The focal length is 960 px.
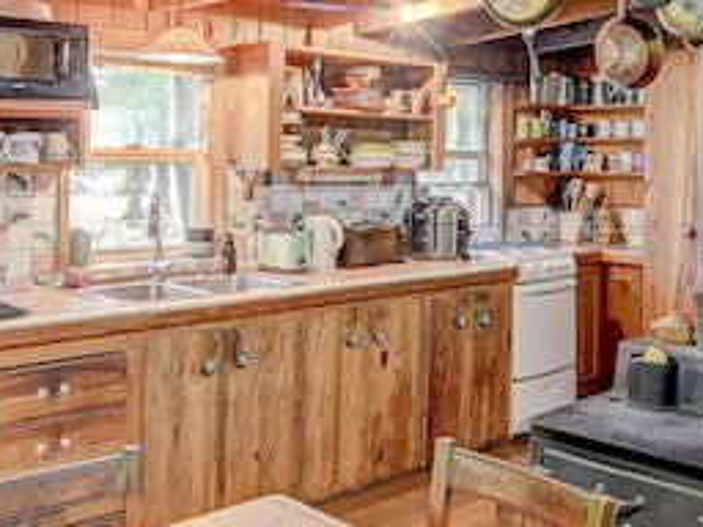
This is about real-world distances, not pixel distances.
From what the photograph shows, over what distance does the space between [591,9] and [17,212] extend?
2.86m

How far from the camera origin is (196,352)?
3.69 m

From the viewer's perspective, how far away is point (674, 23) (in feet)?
10.2

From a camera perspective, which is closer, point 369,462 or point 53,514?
point 53,514

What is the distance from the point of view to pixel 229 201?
4.67m

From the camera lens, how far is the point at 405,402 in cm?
427

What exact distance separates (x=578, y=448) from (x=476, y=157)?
11.8 feet

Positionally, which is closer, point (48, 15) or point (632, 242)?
point (48, 15)

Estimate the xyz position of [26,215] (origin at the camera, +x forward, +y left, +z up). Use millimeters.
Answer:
(4086, 1278, 202)

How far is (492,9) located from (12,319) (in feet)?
6.00

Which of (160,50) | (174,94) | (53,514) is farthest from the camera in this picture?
(174,94)

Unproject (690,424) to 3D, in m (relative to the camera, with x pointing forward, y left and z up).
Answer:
(2.67, -0.98, -0.46)

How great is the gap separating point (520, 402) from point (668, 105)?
1866 mm

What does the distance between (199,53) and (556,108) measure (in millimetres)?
2816

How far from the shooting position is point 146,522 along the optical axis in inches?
144

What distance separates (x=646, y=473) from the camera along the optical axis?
2479 millimetres

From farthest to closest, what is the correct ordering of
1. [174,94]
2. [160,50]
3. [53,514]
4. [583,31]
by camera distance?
[583,31] > [174,94] > [160,50] > [53,514]

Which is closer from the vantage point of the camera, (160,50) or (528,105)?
(160,50)

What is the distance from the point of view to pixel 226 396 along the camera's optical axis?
12.4 feet

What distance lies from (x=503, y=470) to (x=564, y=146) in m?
4.61

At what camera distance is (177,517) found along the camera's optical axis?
12.0ft

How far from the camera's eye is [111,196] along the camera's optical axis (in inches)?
177

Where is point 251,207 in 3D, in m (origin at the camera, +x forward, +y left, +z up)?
(4.70, 0.46, 0.28)
